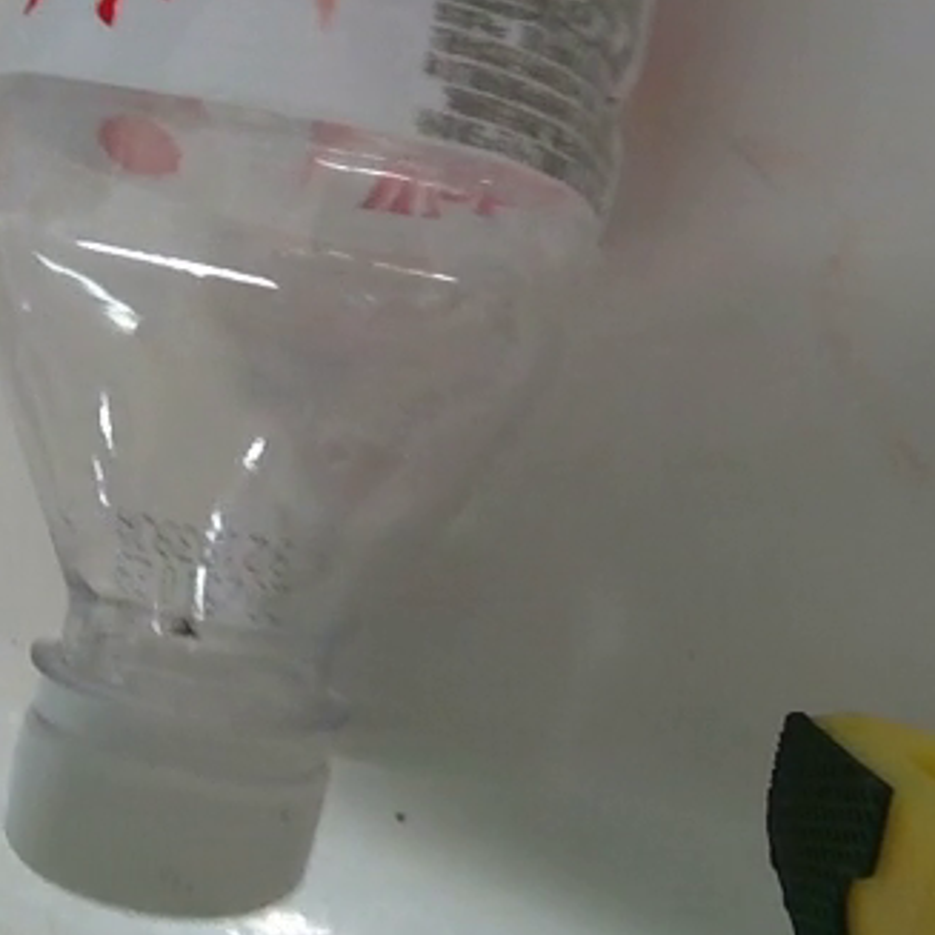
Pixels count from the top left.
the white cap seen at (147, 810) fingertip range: 2.0 cm
